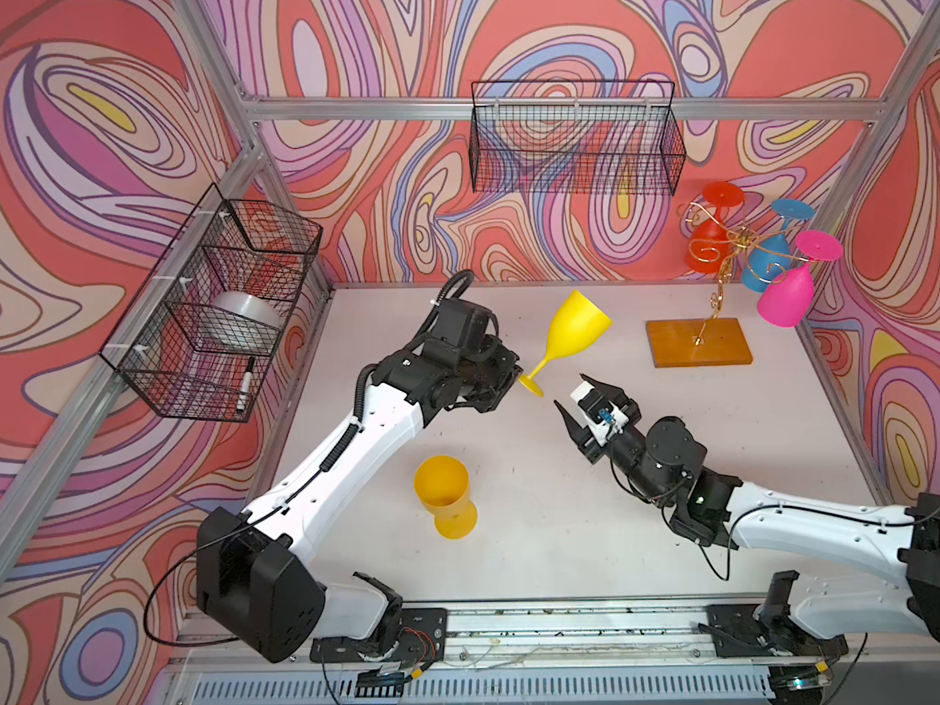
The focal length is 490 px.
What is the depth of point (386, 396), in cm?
52.2
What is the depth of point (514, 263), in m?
1.24
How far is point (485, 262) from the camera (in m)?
1.24
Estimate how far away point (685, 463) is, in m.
0.56
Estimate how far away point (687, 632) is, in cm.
76.3
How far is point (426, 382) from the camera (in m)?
0.54
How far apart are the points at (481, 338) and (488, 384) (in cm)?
8.5
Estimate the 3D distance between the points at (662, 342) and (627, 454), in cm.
50.9
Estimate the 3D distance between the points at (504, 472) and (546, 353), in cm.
27.4
